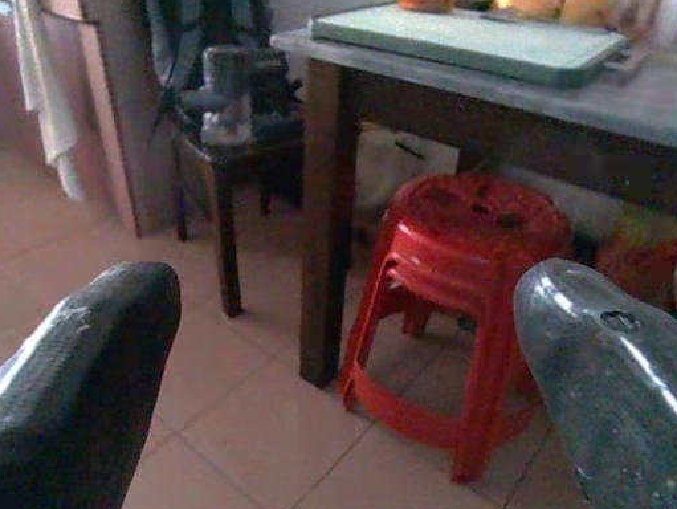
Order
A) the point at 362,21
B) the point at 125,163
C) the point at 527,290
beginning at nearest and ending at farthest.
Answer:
the point at 527,290 < the point at 362,21 < the point at 125,163

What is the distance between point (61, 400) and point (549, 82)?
0.63 metres

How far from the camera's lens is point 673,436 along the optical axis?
0.06 metres

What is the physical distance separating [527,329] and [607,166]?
56.0 centimetres

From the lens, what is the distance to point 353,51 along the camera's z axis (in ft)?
2.27

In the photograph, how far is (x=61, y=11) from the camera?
1240mm

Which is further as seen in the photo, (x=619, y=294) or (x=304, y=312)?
(x=304, y=312)

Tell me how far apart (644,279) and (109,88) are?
1.26m

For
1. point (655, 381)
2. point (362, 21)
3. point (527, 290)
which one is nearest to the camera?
point (655, 381)

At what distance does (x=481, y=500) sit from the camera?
953 mm

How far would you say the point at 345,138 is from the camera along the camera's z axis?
2.683 feet

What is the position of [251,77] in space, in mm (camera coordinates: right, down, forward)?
(-181, -367, 1113)

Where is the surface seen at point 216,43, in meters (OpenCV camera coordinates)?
(-0.273, -0.472, 1.196)

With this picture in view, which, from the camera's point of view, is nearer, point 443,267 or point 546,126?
point 546,126

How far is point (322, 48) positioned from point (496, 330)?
47.7 cm

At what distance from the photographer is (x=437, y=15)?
2.651 feet

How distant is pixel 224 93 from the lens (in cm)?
107.2

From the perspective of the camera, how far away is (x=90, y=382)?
0.07m

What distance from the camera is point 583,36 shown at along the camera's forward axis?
75.1cm

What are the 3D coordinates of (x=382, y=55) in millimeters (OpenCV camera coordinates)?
(54, -249, 679)

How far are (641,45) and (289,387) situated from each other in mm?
863

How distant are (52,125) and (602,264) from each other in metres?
1.38

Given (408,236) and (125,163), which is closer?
(408,236)
